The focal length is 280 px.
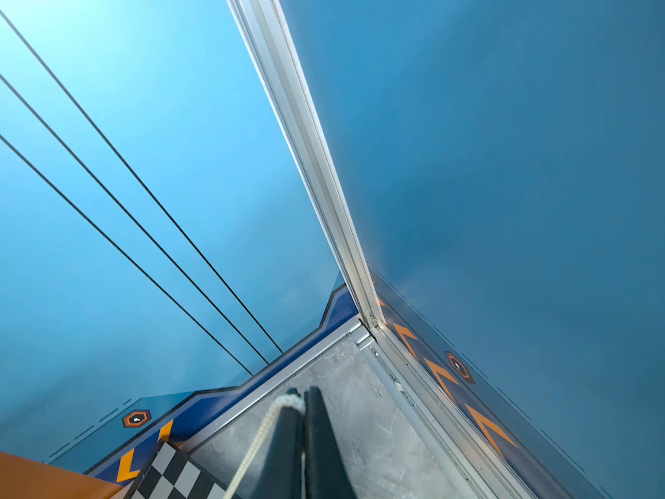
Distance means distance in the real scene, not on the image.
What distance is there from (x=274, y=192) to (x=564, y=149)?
32.2 centimetres

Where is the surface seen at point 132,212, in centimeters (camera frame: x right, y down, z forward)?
(-24.4, -4.2, 31.6)

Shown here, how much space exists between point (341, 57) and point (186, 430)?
0.642 meters

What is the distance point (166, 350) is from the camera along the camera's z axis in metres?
0.431

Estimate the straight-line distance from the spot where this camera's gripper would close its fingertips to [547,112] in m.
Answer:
0.153

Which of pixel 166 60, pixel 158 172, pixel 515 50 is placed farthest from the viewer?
pixel 158 172

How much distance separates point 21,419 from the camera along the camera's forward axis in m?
0.364

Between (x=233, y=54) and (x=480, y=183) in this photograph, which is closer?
(x=480, y=183)

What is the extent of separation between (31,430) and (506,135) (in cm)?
66.4

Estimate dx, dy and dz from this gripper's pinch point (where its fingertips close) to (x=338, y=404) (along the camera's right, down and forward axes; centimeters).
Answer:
(1.7, 20.4, 40.3)

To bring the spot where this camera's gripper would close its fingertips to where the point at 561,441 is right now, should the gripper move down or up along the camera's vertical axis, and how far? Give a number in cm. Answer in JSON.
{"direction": "down", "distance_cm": 10.8}

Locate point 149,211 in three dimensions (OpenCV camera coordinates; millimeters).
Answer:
(-230, -44, 324)

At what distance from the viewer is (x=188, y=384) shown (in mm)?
488

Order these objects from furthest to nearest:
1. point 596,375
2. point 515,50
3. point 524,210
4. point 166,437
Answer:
point 166,437 > point 596,375 > point 524,210 > point 515,50

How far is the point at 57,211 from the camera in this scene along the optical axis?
0.278 m

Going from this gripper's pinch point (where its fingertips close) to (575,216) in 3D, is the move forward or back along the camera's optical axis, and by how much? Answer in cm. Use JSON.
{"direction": "forward", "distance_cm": 5.5}

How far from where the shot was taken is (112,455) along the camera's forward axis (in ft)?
1.563

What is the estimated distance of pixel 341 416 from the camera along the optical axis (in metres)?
0.483

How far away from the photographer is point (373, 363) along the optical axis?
0.531 metres

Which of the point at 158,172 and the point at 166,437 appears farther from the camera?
the point at 166,437

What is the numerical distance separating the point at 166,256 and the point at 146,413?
306mm

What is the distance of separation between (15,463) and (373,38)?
2.327 ft

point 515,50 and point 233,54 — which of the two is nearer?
point 515,50

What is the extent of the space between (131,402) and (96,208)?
0.331 m

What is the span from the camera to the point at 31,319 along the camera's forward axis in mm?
313

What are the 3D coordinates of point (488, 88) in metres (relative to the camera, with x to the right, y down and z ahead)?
(0.078, -0.076, 0.150)

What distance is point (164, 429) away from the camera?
50.6 cm
